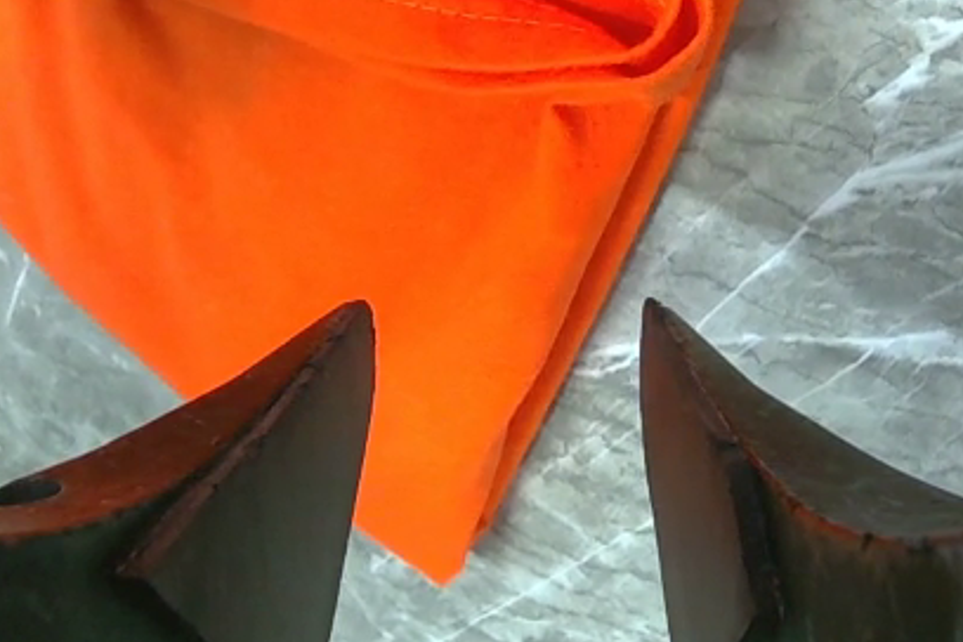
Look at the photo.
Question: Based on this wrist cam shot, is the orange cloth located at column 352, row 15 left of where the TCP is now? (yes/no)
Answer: Yes.

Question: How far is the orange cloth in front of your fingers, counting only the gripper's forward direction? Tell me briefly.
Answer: Around 2 inches to go.

